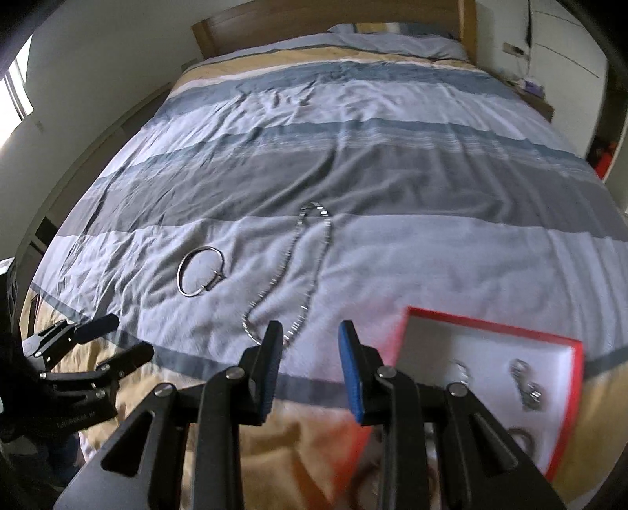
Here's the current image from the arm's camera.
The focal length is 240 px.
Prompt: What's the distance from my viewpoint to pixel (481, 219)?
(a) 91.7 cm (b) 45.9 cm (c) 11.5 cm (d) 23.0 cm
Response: d

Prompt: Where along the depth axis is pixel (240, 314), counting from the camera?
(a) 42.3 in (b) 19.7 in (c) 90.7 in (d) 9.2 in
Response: d

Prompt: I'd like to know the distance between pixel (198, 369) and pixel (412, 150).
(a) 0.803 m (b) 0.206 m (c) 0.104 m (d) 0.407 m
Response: d

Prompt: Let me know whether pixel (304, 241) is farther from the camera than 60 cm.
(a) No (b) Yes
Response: a

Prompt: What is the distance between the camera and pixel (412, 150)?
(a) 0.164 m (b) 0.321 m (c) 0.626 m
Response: b

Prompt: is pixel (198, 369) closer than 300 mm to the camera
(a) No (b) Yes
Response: b

